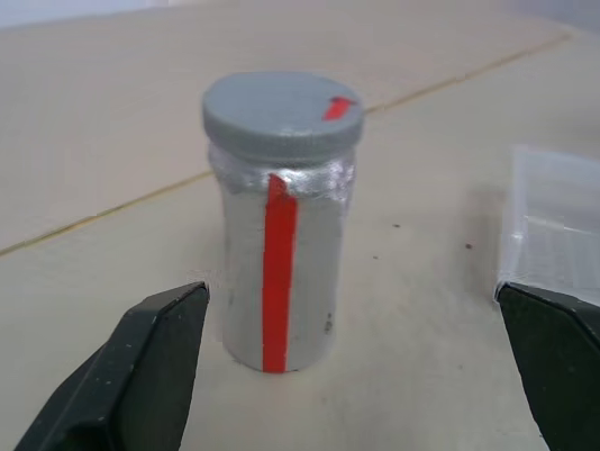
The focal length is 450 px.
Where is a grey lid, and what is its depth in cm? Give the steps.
Pixel: (285, 117)
Endpoints: (203, 117), (362, 117)
Span in the image = 362 - 203 = 159 px
True span: about 4.5 cm
Distance = focal length * true span / span in the image = 450 * 4.5 / 159 = 12.7 cm
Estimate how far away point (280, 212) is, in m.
0.13
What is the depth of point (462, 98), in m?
0.40
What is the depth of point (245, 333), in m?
0.17
